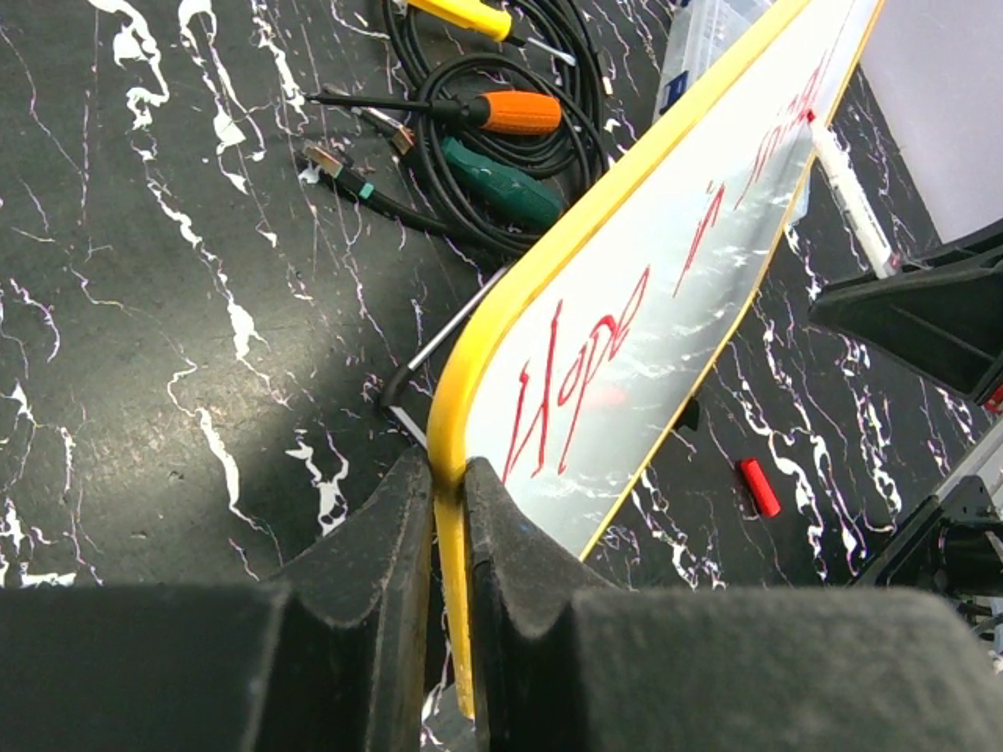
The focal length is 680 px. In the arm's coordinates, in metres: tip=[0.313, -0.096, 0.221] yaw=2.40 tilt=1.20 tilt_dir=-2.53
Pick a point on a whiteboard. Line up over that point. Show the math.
Whiteboard: at (594, 336)
Going straight down, the gripper lands at: (244, 517)
Gap right in the image ≈ 0.042 m
Gap up in the image ≈ 0.036 m
Image right, in the arm's axes = (cos(yaw), sin(yaw)) = (cos(2.40), sin(2.40)) = (-0.737, 0.675)
Image up, in the arm's axes = (-sin(yaw), cos(yaw)) = (-0.675, -0.737)
Move = gap right · image right + gap up · image up = 0.042 · (-0.737, 0.675) + 0.036 · (-0.675, -0.737) = (-0.055, 0.002) m
Goal = tip + move = (0.313, -0.096) + (-0.055, 0.002) = (0.258, -0.094) m
Distance to move = √((-0.055)² + 0.002²) = 0.055 m
Lined up before the move (within 0.02 m)? 0.055 ≥ 0.02, so no
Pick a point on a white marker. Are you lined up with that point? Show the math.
White marker: at (886, 262)
Going straight down, the gripper lands at: (244, 517)
Gap right in the image ≈ 0.250 m
Gap up in the image ≈ 0.116 m
Image right, in the arm's axes = (cos(yaw), sin(yaw)) = (cos(2.40), sin(2.40)) = (-0.737, 0.675)
Image up, in the arm's axes = (-sin(yaw), cos(yaw)) = (-0.675, -0.737)
Move = gap right · image right + gap up · image up = 0.250 · (-0.737, 0.675) + 0.116 · (-0.675, -0.737) = (-0.263, 0.083) m
Goal = tip + move = (0.313, -0.096) + (-0.263, 0.083) = (0.050, -0.013) m
Distance to move = √((-0.263)² + 0.083²) = 0.276 m
Lined up (within 0.02 m)? 0.276 ≥ 0.02, so no
